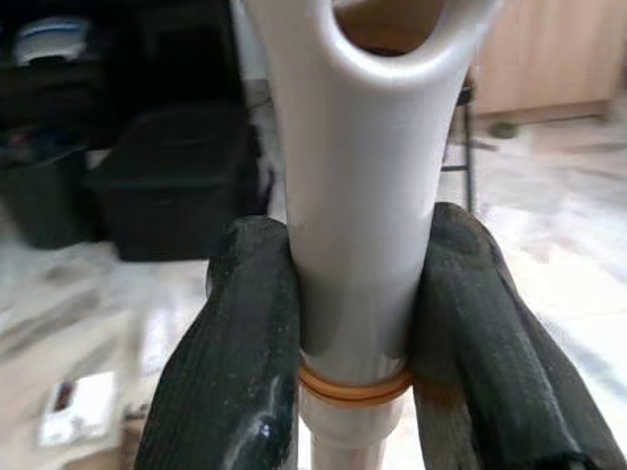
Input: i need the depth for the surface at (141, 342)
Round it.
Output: ~1.10 m
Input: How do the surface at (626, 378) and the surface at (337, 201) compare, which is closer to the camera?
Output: The surface at (337, 201)
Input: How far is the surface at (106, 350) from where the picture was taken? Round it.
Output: ~1.09 m
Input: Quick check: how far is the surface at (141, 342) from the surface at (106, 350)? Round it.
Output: ~0.07 m
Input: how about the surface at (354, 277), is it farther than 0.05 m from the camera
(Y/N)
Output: Y
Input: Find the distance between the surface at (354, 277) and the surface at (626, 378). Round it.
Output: ~1.08 m
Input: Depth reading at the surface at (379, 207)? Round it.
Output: ~0.07 m
